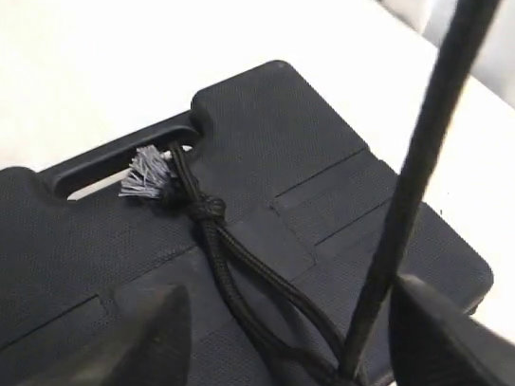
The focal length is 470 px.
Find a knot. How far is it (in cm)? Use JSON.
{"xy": [211, 208], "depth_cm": 26.2}
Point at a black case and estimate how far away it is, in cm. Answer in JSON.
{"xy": [61, 266], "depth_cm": 23.8}
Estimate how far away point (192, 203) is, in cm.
26.3
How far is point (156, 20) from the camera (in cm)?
45.4
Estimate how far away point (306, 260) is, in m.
0.252
